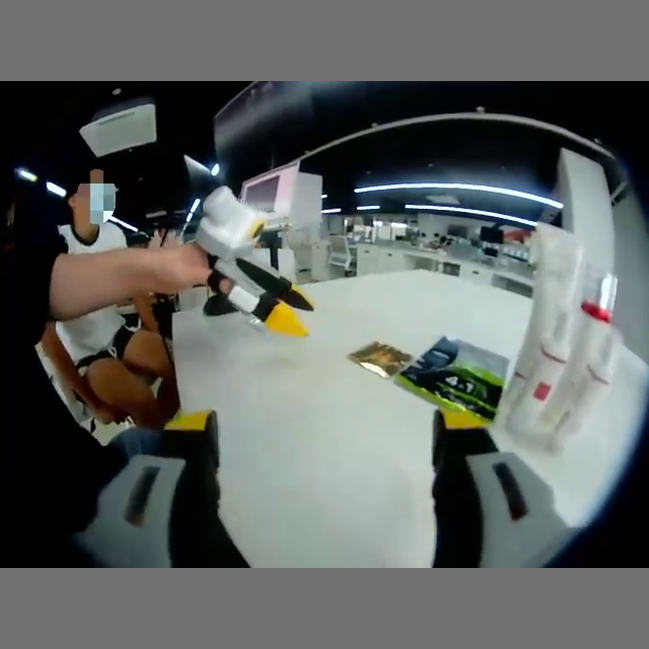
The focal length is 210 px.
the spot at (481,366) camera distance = 0.7 feet
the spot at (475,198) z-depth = 10.5 feet
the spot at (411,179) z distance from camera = 11.7 feet
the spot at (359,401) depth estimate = 0.6 feet
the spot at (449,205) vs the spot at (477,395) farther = the spot at (449,205)
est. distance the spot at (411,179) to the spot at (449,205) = 3.7 feet
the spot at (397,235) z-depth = 15.2 feet
